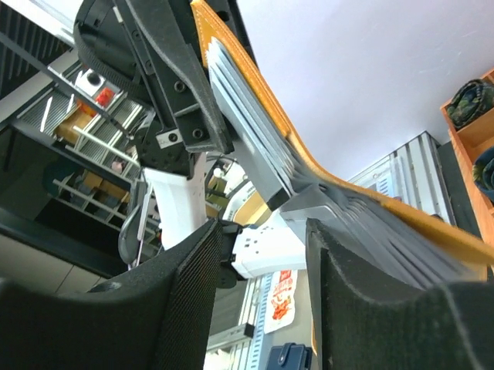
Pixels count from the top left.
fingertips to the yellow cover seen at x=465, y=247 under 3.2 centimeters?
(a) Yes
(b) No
b
